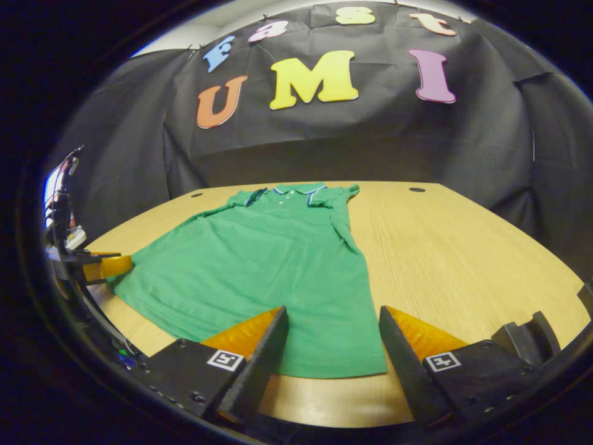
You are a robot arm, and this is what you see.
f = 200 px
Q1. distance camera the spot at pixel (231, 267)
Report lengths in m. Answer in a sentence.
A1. The spot at pixel (231, 267) lies at roughly 0.263 m from the camera.

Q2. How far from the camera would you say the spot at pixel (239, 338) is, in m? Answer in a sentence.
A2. The camera is separated from the spot at pixel (239, 338) by 0.099 m.

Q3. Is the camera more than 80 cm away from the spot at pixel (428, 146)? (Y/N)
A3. N

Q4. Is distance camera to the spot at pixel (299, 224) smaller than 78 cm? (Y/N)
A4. Y

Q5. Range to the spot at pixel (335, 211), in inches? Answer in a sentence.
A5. In camera coordinates, the spot at pixel (335, 211) has a depth of 16.1 in.

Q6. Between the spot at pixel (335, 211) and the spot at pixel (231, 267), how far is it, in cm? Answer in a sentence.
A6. Measured point to point, the spot at pixel (231, 267) and the spot at pixel (335, 211) are 24.7 cm apart.

